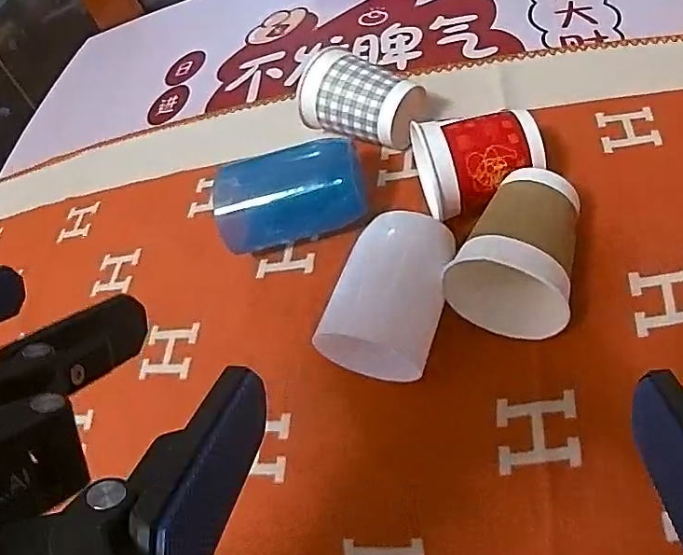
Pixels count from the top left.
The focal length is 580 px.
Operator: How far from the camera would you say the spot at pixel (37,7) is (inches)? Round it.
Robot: 41
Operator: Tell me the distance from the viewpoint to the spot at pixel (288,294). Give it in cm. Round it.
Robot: 42
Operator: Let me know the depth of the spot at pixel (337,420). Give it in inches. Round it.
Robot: 14
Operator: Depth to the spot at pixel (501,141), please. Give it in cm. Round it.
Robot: 35
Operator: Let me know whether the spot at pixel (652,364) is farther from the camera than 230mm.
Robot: Yes
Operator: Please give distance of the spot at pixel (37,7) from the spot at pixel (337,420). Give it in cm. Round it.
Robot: 119
